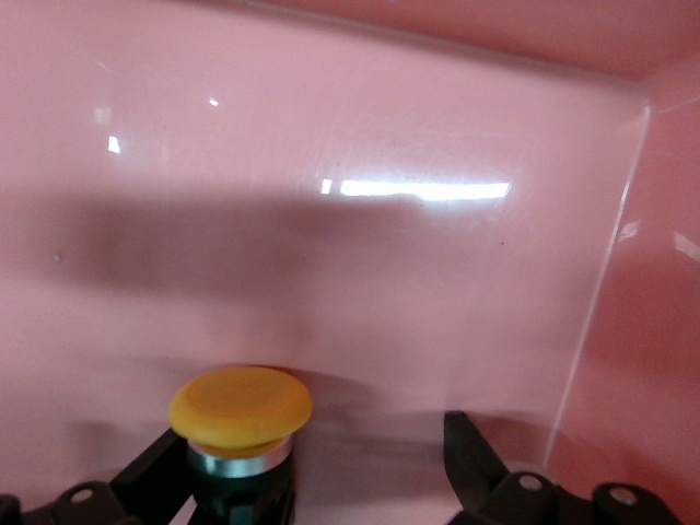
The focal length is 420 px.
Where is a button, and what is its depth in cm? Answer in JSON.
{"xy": [242, 409], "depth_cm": 11.8}
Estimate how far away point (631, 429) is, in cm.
10.7
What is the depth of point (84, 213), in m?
0.13
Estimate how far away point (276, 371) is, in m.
0.14
